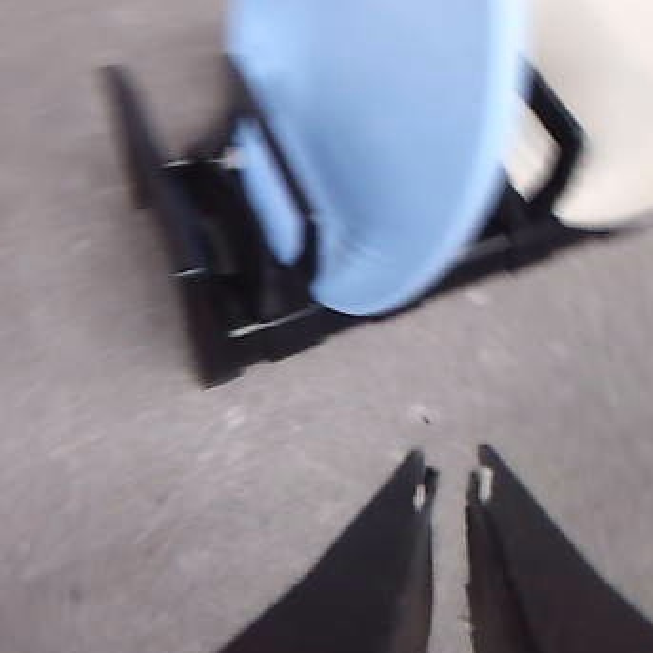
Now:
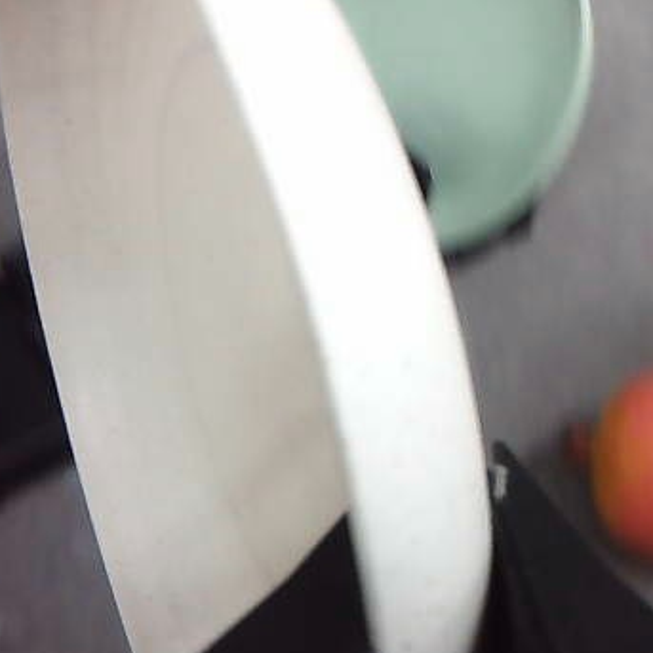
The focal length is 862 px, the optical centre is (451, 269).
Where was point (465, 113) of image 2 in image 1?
out of view
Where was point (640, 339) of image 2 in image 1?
out of view
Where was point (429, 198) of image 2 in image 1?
out of view
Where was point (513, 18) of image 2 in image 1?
out of view
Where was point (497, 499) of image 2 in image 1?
on the gripper
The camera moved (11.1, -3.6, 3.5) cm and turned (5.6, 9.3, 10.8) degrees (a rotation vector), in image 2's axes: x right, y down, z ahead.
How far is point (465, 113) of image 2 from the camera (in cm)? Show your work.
Same point in image 1: out of view, so can't triangulate
Depth by eye: about 46.7 cm
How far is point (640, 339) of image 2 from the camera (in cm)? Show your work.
Same point in image 1: out of view, so can't triangulate
Depth by eye: about 45.8 cm
